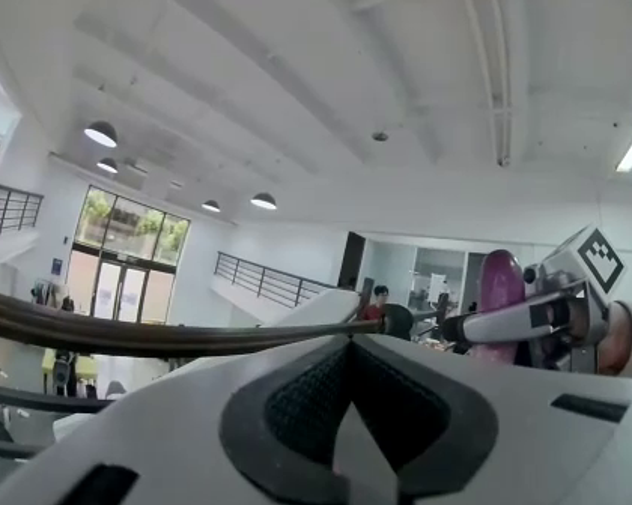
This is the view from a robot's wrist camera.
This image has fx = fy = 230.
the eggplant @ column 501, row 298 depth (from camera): 18.4 cm
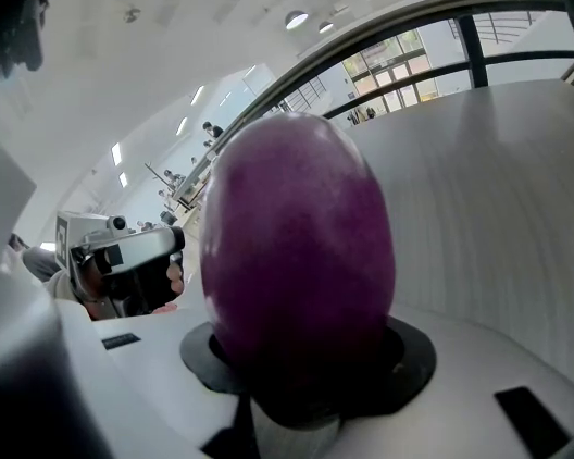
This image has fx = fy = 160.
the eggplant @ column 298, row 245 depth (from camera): 6.9 cm
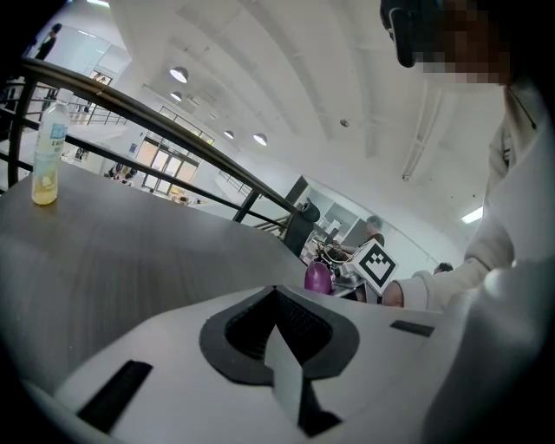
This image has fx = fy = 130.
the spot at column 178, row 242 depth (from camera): 27.8 cm
